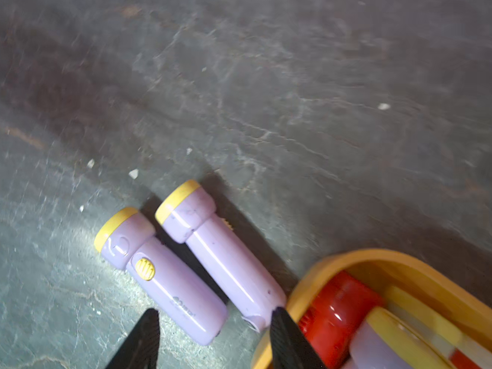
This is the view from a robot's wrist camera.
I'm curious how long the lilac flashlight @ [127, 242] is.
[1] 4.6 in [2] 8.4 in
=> [1] 4.6 in
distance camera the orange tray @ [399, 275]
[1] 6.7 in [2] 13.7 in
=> [1] 6.7 in
